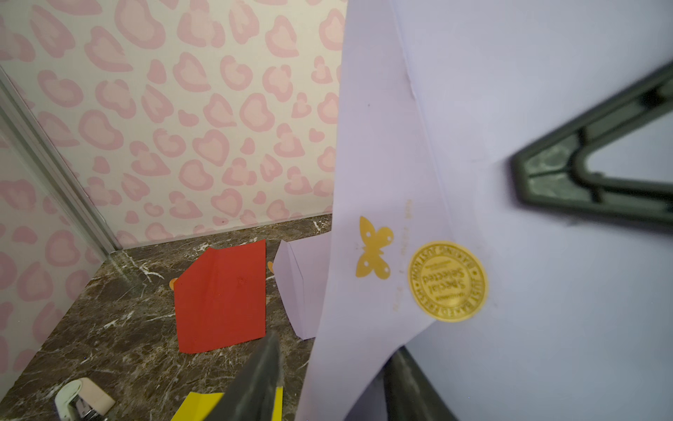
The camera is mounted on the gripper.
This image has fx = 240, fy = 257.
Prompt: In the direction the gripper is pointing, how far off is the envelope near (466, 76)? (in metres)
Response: 0.028 m.

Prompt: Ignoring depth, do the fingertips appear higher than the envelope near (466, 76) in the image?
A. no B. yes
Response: A. no

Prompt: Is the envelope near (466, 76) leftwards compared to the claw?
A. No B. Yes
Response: A. No

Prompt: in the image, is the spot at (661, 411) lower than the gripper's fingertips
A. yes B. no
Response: A. yes

